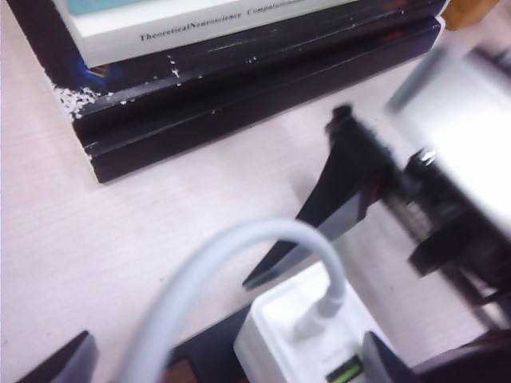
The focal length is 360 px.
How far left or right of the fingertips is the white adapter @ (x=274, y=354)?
1.3 centimeters to the right.
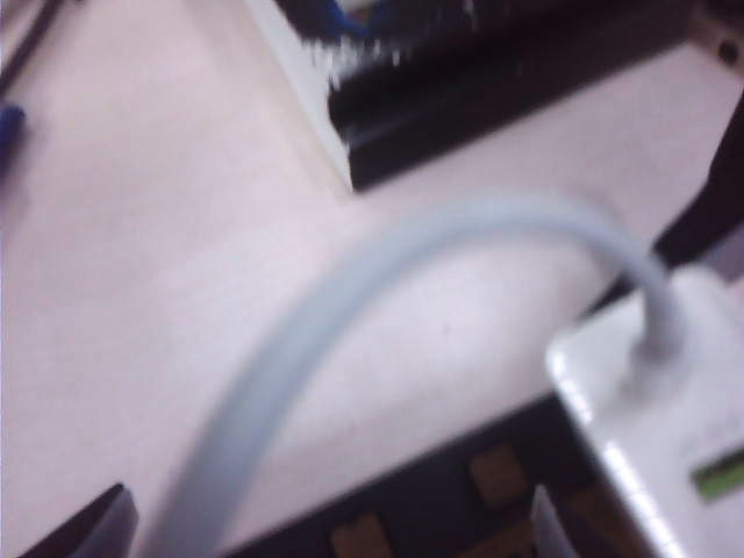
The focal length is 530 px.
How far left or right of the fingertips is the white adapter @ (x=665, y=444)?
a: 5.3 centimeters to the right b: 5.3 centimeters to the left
a
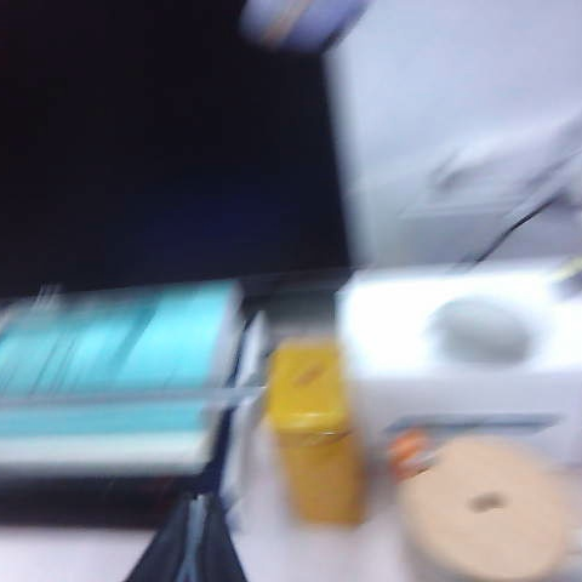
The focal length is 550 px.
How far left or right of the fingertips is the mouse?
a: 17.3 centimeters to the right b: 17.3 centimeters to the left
a
